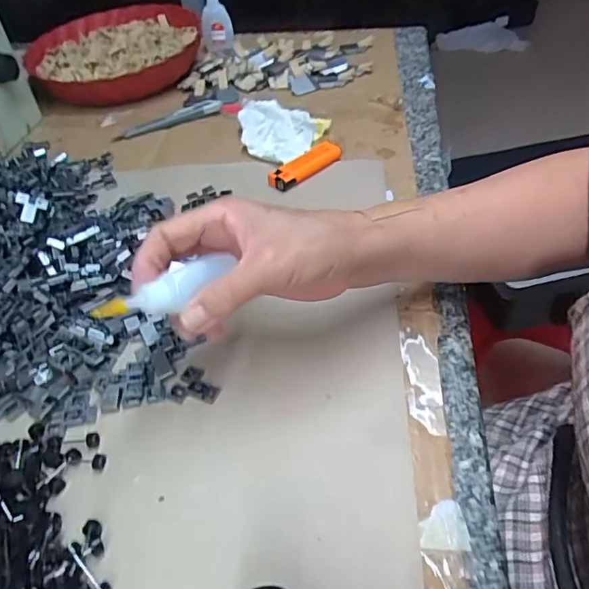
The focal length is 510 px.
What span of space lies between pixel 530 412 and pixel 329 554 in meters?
0.229

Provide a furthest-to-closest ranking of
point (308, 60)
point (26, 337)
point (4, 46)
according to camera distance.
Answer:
1. point (308, 60)
2. point (4, 46)
3. point (26, 337)

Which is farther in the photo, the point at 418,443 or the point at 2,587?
the point at 418,443

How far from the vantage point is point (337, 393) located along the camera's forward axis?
1.070 ft

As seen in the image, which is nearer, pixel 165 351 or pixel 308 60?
pixel 165 351

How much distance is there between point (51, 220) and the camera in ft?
1.509

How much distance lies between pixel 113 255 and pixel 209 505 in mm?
220

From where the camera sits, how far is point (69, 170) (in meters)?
0.511

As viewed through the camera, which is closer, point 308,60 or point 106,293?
point 106,293

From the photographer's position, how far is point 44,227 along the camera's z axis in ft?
1.483

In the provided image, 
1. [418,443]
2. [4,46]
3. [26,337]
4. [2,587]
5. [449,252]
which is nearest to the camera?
[2,587]

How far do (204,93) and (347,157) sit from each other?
0.250 m

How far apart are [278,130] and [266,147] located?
25mm

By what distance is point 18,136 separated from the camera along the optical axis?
0.590 metres

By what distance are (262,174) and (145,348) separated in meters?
0.232

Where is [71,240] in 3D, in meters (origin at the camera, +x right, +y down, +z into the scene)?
(-0.185, -0.045, 0.419)

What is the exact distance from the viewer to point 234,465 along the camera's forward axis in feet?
0.964

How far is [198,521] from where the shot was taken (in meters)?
0.274

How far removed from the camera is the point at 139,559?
0.856 ft

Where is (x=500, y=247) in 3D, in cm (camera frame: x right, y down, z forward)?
(13.7, -3.1, 33.7)

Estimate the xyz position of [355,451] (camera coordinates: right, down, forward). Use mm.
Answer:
(36, 92, 298)

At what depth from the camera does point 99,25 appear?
757mm

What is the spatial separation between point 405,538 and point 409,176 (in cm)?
33.7
